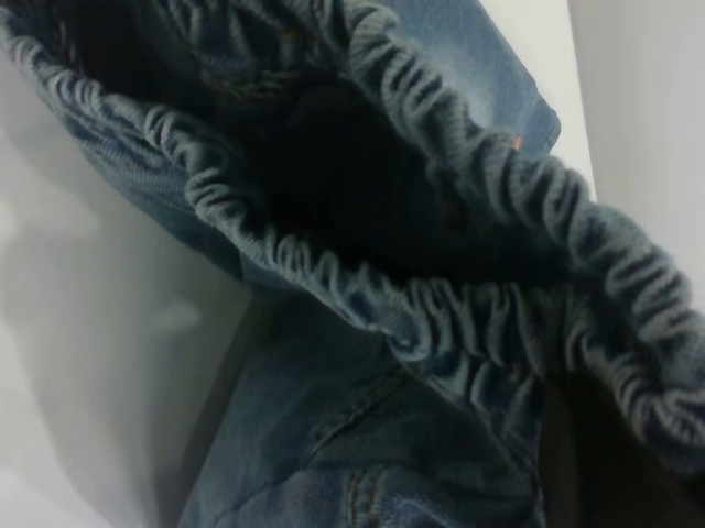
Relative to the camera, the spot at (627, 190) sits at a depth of 30 in.
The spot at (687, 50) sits 23 in from the camera.
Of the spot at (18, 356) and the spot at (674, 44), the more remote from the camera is the spot at (674, 44).
